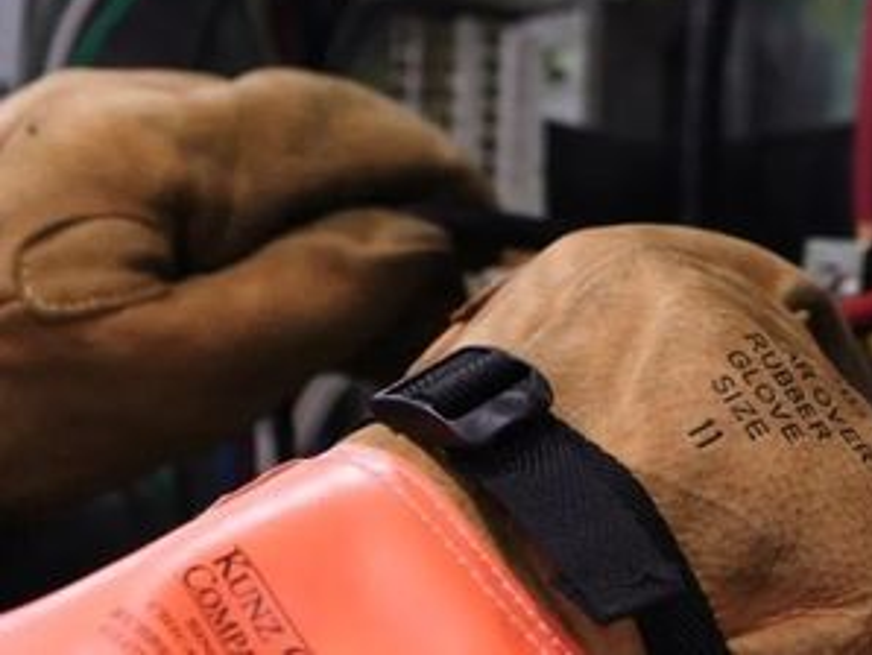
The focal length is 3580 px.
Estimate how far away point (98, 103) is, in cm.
82.8
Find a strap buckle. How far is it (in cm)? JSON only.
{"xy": [466, 402], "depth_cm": 68.2}
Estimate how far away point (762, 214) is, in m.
1.025
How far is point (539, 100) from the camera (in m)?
1.061
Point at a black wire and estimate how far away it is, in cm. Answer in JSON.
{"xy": [721, 19], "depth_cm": 101.0}
